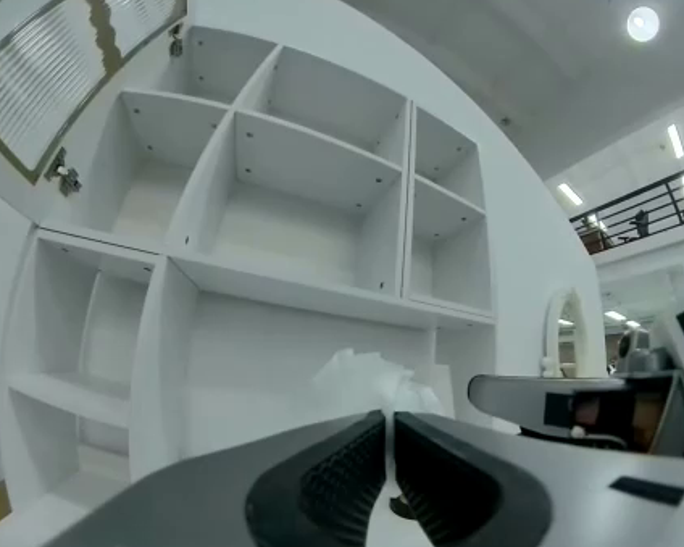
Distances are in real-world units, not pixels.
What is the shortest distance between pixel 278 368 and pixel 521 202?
5.182 ft

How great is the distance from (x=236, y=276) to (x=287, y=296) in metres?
0.121

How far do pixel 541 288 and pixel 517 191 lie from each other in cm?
64.1

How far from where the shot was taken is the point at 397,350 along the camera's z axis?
69.9cm

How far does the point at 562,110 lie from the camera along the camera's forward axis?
9.449ft

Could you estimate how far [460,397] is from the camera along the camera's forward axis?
575 millimetres

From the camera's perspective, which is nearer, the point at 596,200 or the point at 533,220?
the point at 533,220

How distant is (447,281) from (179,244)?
70.4cm

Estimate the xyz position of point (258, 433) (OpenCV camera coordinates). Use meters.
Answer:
(-0.215, 0.382, 0.525)

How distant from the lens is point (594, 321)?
1298 millimetres

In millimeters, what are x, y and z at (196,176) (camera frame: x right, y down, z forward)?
(-260, -170, 399)

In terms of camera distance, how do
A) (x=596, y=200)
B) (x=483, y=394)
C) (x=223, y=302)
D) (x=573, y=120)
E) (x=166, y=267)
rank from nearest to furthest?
(x=483, y=394) < (x=166, y=267) < (x=223, y=302) < (x=573, y=120) < (x=596, y=200)

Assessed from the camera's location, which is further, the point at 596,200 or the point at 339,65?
the point at 596,200

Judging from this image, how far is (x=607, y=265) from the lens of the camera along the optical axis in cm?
235.1

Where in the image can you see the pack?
(378, 378)

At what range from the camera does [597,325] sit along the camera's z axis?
1312 millimetres

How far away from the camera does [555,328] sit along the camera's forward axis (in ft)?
3.103

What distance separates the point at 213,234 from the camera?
587 mm
